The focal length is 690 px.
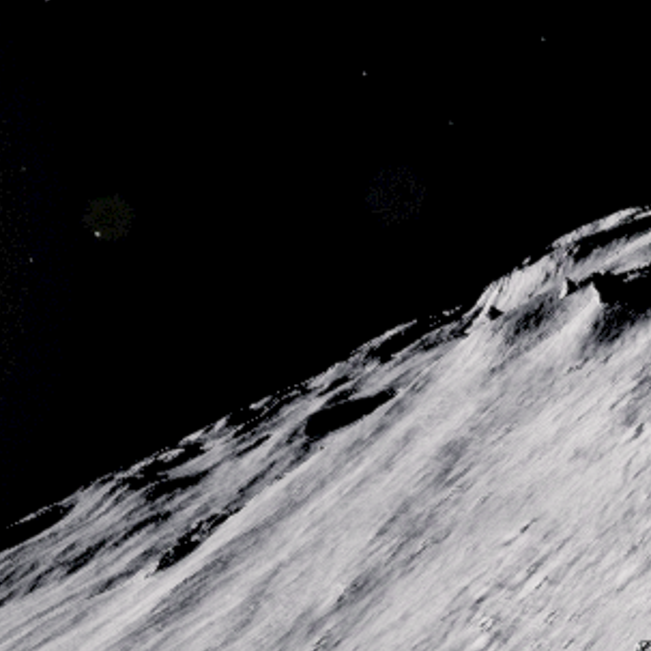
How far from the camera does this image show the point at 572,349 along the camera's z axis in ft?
226

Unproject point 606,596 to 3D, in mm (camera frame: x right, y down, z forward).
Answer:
(9148, 8729, 26732)

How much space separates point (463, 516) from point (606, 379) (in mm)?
17967

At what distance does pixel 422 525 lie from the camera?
4911 cm

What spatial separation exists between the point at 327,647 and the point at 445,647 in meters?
9.61

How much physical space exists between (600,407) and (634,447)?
37.5ft

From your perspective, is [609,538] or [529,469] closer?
[609,538]

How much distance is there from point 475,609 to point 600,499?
25.4 feet

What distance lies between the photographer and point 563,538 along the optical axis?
34.1 metres

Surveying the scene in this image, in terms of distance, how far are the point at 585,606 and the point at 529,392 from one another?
137ft

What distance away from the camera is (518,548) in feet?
119

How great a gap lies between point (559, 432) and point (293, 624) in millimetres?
21072

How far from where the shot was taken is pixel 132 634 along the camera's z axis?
6911cm

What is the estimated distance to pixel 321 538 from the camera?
65247 mm

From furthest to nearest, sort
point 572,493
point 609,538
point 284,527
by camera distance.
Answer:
1. point 284,527
2. point 572,493
3. point 609,538

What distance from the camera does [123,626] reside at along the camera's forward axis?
76.6m

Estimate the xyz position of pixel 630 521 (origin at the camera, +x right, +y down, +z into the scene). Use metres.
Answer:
(11.78, 7.34, 31.19)

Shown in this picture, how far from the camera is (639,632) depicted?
23.2 m

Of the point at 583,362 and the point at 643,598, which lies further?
the point at 583,362

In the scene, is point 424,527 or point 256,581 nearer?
point 424,527

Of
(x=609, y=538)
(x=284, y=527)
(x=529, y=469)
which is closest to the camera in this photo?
(x=609, y=538)

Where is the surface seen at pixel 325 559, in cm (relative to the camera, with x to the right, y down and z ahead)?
(-60, 1710, 5646)

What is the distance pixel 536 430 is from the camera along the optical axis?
54196 mm
